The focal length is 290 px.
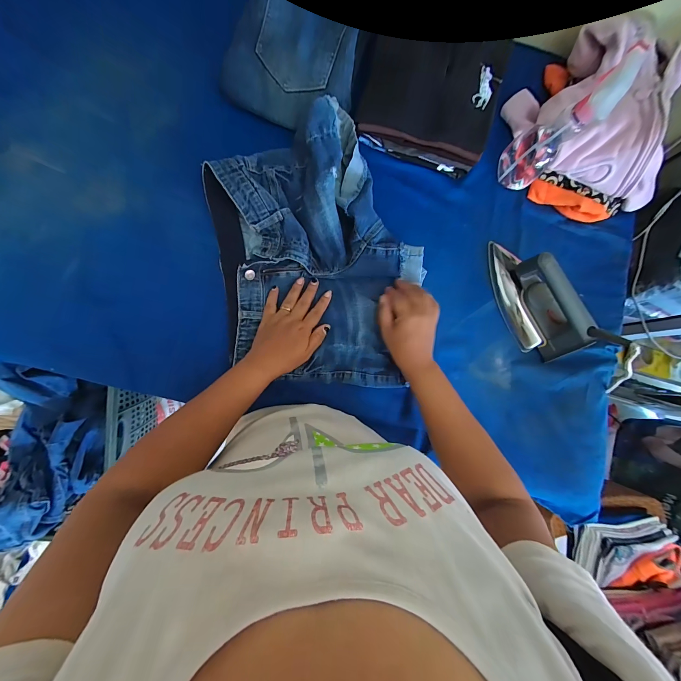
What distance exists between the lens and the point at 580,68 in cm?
53.3

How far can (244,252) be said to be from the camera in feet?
1.564

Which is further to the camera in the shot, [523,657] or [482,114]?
[482,114]

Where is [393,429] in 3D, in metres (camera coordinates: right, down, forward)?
(0.087, 0.145, 0.473)

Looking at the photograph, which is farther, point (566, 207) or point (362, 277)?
point (566, 207)

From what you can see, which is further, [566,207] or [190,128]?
[566,207]

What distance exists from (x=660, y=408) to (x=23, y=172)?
2227mm

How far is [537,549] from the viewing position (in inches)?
8.56

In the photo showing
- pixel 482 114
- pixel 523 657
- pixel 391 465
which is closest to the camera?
pixel 523 657

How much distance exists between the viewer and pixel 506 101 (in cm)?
54.8

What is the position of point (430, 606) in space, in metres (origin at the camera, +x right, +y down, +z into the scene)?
(0.046, 0.136, 0.149)

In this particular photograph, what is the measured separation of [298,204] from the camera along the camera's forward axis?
47.7 centimetres

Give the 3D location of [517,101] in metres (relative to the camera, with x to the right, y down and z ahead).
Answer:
(0.333, -0.449, 0.547)

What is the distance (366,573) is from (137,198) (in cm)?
59.0

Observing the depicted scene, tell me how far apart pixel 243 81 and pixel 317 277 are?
1.106 feet

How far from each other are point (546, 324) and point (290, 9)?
675mm

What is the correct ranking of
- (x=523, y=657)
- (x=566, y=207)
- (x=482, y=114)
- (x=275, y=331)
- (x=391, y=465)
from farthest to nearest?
(x=566, y=207) > (x=482, y=114) > (x=275, y=331) > (x=391, y=465) > (x=523, y=657)

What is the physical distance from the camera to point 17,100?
0.457m

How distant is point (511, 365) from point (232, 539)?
0.519 m

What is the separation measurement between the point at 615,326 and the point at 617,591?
80.2 cm

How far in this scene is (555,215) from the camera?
1.832ft

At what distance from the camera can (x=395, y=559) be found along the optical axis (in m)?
0.166

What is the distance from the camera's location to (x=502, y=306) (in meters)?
0.536
